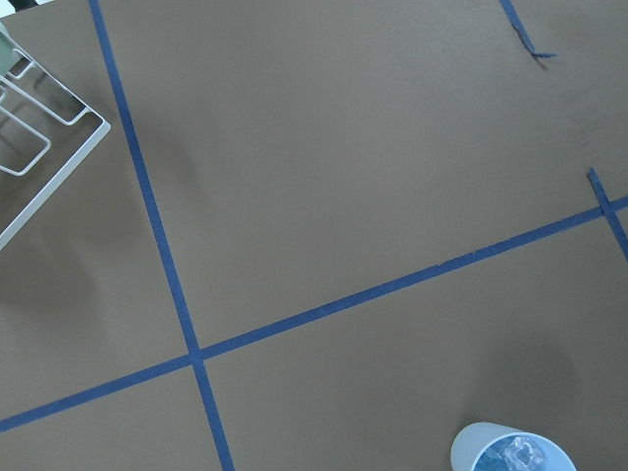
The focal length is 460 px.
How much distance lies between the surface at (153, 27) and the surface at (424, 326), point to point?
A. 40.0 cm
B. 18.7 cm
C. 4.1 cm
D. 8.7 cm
A

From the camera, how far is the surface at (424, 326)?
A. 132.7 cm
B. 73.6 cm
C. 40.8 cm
C

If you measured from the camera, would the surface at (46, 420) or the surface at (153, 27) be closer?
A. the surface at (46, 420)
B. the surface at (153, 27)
A

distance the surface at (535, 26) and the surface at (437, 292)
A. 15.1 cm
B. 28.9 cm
B

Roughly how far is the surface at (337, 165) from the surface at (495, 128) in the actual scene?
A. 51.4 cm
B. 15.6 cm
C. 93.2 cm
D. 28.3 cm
B

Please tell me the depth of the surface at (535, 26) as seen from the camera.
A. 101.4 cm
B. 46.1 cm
B

